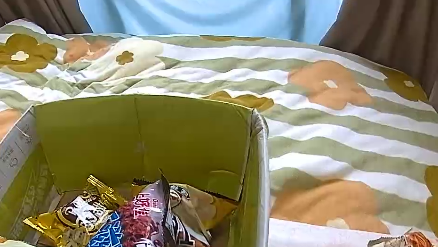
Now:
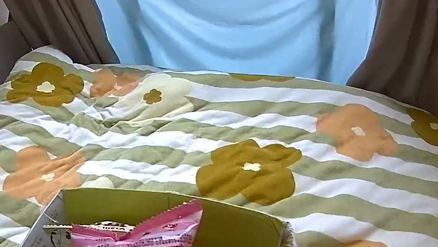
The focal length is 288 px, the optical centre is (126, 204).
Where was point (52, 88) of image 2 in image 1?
[26, 56]
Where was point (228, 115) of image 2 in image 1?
[200, 71]
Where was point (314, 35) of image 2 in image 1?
[286, 0]
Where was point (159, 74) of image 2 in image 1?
[131, 38]
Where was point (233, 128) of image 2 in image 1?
[204, 82]
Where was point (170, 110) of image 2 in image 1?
[142, 69]
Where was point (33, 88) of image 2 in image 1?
[8, 58]
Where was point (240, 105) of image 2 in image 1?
[212, 62]
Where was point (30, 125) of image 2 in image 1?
[5, 90]
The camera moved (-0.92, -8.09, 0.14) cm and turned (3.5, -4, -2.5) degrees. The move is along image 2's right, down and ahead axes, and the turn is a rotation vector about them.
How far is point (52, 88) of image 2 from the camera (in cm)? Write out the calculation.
Match in image 1: (26, 56)
Lens distortion: too large to triangulate
Depth ~ 102.7 cm
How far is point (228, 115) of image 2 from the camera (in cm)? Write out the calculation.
Match in image 1: (200, 71)
Lens distortion: too large to triangulate
Depth ~ 82.3 cm
